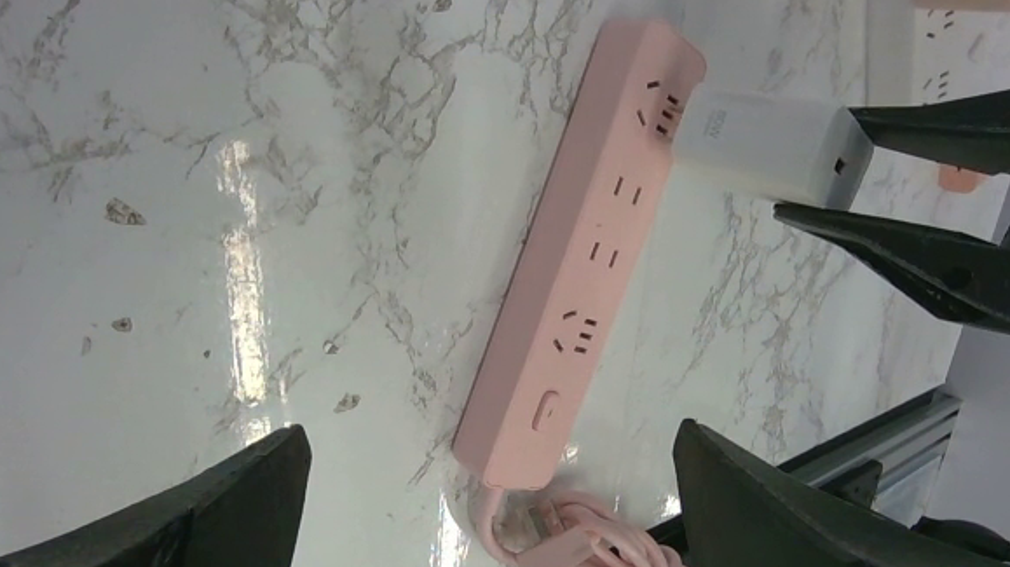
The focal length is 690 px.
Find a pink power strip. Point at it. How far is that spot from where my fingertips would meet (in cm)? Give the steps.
Where the fingertips would meet: at (489, 437), depth ≈ 14.9 cm
Pink power strip: at (613, 164), depth ≈ 27.3 cm
Ahead = object depth - fingertip depth = 27.3 - 14.9 = 12.4 cm
Right of the fingertips ≈ 4.8 cm
Down from the fingertips ≈ -9.3 cm
Distance = sqrt(ahead^2 + right^2 + down^2) = sqrt(12.4^2 + 4.8^2 + (-9.3)^2) = 16.2 cm
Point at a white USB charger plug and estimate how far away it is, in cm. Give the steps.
Pixel: (784, 149)
Opposite edges: (677, 134), (868, 161)
Span in the image = sqrt((868 - 677)^2 + (161 - 134)^2) = 193 px
Real span ≈ 7.2 cm
Depth = focal length * real span / span in the image = 690 * 7.2 / 193 = 25.7 cm
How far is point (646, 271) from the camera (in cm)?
35.1
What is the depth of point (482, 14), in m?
0.25
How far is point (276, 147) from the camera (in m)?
0.22
